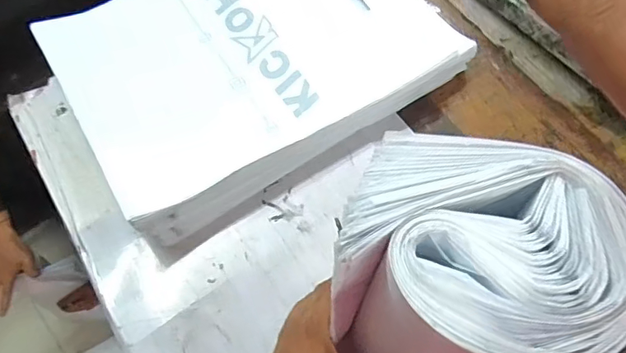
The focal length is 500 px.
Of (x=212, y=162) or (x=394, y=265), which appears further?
(x=212, y=162)

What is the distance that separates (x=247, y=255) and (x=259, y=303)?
60 millimetres

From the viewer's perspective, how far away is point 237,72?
0.69 m

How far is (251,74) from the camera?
689mm

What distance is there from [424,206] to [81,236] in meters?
0.51

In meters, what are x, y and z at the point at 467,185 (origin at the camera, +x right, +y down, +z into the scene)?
(0.087, 0.005, 0.283)

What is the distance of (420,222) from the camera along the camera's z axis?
0.27 meters

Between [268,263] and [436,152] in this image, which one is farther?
[268,263]

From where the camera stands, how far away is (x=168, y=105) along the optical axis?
2.204ft

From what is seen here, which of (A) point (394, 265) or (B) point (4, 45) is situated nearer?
(A) point (394, 265)

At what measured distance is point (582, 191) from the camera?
11.08 inches

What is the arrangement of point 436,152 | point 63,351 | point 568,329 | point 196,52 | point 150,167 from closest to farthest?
1. point 568,329
2. point 436,152
3. point 150,167
4. point 196,52
5. point 63,351

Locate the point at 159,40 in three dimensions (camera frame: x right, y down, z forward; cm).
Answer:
(-22.9, -20.4, 72.9)

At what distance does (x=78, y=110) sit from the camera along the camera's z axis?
25.64 inches

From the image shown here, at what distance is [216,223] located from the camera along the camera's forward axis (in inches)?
25.06

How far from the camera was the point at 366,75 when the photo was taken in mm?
703

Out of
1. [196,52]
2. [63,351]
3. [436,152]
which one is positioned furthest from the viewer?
[63,351]

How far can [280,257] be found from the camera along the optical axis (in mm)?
630

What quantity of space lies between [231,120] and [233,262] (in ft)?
0.60

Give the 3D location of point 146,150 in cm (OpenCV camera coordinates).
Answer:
(-21.0, -3.3, 62.5)

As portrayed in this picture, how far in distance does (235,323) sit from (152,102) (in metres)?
0.31

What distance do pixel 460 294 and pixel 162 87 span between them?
0.55 meters

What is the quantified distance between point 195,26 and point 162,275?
367mm
